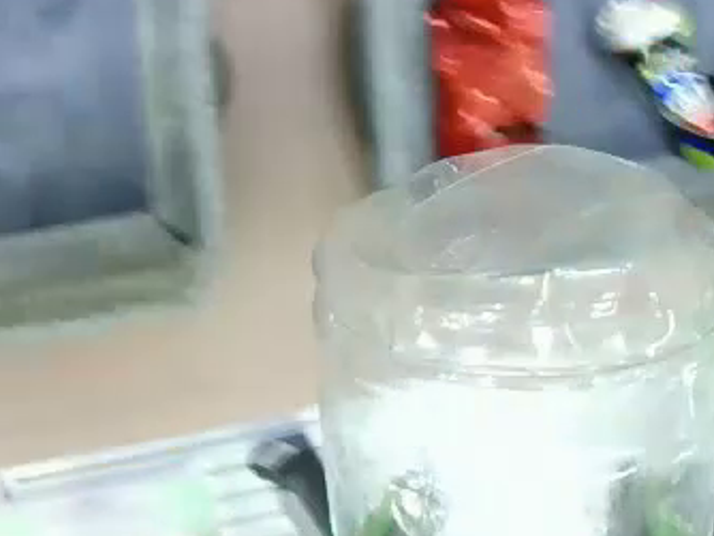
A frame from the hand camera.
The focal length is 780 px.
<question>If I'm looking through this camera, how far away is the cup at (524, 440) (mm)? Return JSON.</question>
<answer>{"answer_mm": 88}</answer>
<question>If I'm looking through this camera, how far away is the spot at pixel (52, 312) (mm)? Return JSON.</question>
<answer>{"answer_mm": 379}</answer>
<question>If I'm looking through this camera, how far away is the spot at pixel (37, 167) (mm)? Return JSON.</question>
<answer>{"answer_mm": 417}</answer>
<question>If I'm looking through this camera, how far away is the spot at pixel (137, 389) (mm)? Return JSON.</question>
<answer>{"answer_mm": 480}</answer>
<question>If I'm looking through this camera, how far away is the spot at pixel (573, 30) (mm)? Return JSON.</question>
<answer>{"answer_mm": 429}</answer>
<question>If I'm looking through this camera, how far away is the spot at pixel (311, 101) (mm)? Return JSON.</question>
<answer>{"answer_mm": 431}</answer>
